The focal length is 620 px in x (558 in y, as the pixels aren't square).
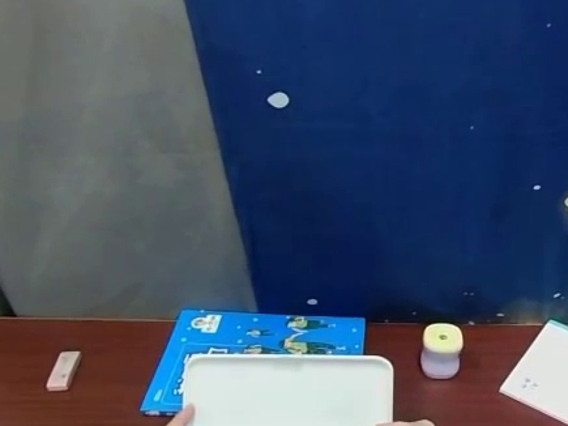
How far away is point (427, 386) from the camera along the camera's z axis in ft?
2.154

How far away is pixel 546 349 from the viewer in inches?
26.23

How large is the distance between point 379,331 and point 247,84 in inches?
14.01

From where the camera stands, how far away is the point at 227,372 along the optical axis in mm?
609

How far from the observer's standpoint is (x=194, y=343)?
72.3 centimetres

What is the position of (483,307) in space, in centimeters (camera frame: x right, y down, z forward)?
(23.7, 12.5, 70.2)

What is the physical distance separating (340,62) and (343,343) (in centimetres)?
34.6

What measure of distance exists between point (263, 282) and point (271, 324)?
0.199 ft

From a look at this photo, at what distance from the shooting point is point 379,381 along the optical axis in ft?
1.913

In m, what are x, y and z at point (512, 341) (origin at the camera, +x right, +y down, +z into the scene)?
(0.267, 0.167, 0.685)

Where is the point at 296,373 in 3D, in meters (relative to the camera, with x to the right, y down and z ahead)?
(0.013, 0.173, 0.600)

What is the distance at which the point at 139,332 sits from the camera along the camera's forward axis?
0.748 metres

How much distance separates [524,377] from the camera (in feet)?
2.085

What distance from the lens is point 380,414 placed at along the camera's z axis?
1.900ft

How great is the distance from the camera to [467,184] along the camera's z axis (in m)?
0.592
